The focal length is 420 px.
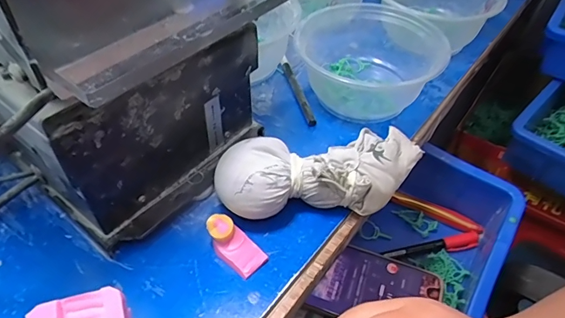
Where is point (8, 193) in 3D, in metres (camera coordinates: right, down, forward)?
(-0.198, 0.025, 0.303)

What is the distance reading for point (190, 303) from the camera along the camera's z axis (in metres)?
0.269

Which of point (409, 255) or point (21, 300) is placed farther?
point (409, 255)

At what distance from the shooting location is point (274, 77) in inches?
16.95

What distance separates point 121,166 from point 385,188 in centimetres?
17.9

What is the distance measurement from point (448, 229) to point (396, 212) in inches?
2.29

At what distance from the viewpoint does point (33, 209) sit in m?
0.316

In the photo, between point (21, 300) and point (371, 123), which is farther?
point (371, 123)

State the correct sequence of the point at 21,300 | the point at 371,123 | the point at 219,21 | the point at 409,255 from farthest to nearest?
1. the point at 409,255
2. the point at 371,123
3. the point at 21,300
4. the point at 219,21

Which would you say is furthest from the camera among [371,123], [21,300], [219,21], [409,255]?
[409,255]

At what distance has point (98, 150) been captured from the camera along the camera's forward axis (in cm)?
23.6

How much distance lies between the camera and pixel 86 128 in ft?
0.729

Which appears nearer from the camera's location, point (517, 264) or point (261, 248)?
point (261, 248)

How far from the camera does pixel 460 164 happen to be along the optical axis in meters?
0.434

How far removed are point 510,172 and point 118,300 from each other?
0.597 metres

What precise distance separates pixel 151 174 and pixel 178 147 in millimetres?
27

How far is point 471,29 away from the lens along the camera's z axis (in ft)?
1.341

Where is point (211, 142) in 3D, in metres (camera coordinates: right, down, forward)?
(-0.056, -0.013, 0.327)

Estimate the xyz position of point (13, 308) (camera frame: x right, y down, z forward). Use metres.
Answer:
(-0.170, 0.094, 0.265)

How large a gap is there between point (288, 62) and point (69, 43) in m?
0.269

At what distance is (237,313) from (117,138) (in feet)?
0.430

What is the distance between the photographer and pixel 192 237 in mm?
303

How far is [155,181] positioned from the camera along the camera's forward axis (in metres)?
0.296
